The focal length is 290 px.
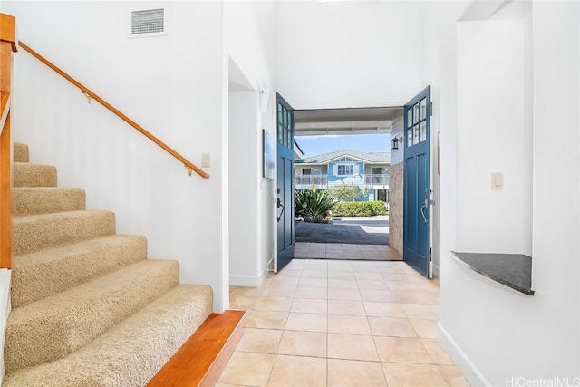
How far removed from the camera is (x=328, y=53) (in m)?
4.45

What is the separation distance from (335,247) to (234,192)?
2.87 metres

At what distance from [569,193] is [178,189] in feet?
7.45

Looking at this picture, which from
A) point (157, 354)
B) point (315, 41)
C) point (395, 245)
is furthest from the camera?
point (395, 245)

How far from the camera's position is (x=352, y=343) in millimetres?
2098

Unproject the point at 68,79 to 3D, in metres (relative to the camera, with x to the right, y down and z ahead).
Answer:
(-1.73, -0.89, 2.27)

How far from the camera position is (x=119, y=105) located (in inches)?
92.1

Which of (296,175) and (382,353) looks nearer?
(382,353)

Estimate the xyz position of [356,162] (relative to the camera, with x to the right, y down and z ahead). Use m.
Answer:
(3.84, -1.78, 16.70)

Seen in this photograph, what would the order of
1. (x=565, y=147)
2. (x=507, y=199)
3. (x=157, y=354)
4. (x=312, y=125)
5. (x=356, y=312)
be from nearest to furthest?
(x=565, y=147)
(x=157, y=354)
(x=507, y=199)
(x=356, y=312)
(x=312, y=125)

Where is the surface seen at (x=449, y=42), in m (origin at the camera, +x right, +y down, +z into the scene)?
(1.09, -1.03, 1.98)

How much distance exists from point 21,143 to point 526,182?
3.72 m

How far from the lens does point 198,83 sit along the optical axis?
2.28m

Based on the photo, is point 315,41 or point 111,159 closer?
point 111,159

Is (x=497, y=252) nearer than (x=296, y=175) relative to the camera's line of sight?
Yes

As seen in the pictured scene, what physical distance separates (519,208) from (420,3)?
3774 millimetres

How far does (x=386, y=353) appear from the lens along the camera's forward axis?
6.48ft

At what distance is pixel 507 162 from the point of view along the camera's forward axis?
5.96 feet

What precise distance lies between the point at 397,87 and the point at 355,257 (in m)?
2.73

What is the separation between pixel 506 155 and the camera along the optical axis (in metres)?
1.82

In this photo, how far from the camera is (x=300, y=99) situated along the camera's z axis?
14.9 feet

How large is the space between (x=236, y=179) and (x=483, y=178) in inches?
94.5

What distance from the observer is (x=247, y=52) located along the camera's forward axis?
9.54 ft
